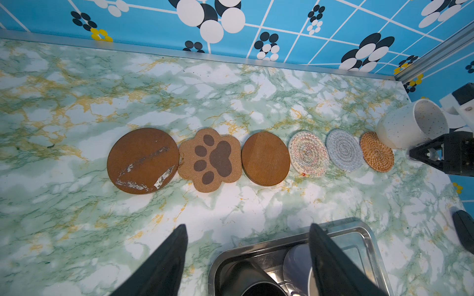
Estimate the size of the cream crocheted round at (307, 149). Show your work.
Actual span: about 10.5 cm
Edges: (304, 131), (313, 177)
Span in pixels = sqrt((313 - 304)^2 + (177 - 131)^2) = 47 px
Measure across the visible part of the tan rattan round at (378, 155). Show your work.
Actual span: about 11.0 cm
Edges: (361, 138), (391, 168)
Span in pixels = sqrt((391 - 361)^2 + (168 - 138)^2) = 42 px
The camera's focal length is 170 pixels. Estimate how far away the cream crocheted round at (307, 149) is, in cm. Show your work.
Depth = focal length * actual span / span in pixels = 170 * 10.5 / 47 = 38.0 cm
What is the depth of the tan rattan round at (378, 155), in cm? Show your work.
Depth = focal length * actual span / span in pixels = 170 * 11.0 / 42 = 44.5 cm
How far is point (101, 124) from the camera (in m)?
0.300
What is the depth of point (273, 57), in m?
0.492
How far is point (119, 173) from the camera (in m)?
0.276
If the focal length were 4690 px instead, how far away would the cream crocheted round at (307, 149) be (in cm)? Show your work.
Depth = focal length * actual span / span in pixels = 4690 * 10.5 / 47 = 1047.8 cm
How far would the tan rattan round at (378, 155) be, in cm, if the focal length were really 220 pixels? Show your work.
Depth = focal length * actual span / span in pixels = 220 * 11.0 / 42 = 57.6 cm
